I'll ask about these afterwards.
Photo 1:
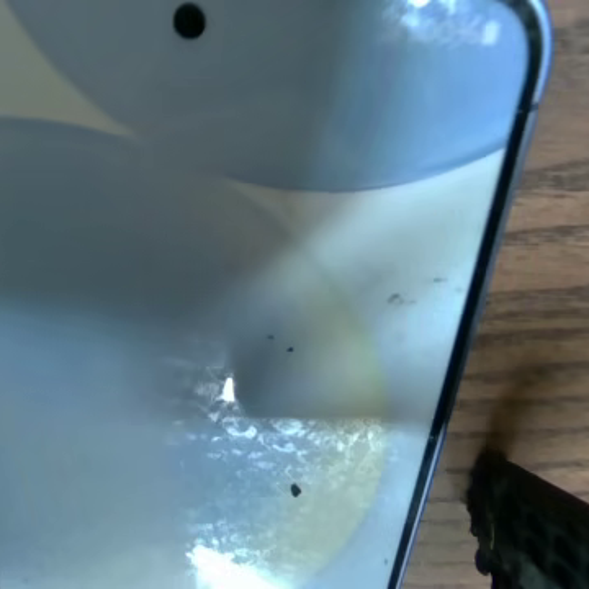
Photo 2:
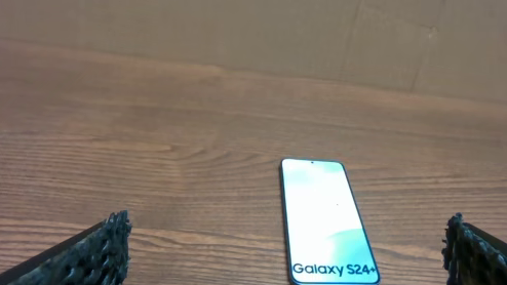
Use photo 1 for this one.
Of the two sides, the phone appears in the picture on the left.
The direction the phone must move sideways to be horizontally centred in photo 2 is left.
